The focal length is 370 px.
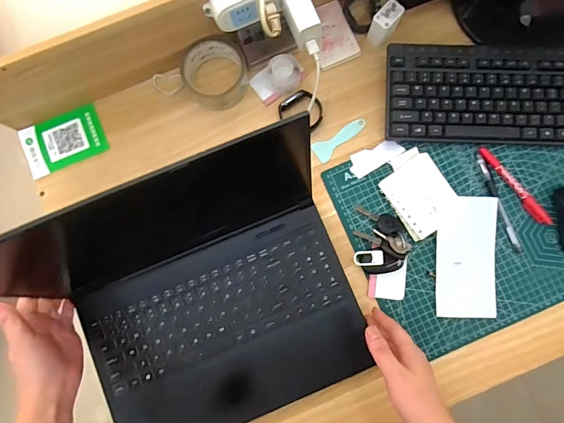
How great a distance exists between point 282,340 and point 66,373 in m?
0.255

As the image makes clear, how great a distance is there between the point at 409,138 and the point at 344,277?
0.217 m

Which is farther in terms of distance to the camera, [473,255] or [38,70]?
[473,255]

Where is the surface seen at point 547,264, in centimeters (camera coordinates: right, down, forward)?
(37.2, 7.3, 51.3)

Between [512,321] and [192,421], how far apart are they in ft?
1.494

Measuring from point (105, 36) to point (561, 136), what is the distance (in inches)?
24.87

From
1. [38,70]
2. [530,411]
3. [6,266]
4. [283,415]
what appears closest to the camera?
[6,266]

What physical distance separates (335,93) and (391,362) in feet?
1.220

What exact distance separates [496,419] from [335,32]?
1255 millimetres

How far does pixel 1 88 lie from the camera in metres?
0.452

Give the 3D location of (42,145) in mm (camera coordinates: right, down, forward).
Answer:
(-358, -99, 549)

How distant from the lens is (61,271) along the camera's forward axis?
0.512 m

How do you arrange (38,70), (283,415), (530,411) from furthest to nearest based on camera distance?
(530,411) → (283,415) → (38,70)

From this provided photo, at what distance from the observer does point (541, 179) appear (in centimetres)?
52.5

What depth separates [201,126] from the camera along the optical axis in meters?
0.546

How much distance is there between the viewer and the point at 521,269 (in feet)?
1.686

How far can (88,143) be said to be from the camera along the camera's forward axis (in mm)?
550

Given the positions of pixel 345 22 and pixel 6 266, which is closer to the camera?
pixel 6 266

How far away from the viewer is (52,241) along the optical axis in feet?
1.630

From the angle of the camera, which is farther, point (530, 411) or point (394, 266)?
point (530, 411)

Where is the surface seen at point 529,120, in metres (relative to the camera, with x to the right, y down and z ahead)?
(0.351, -0.129, 0.511)

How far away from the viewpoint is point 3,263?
0.410 meters

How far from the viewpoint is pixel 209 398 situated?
50.1cm
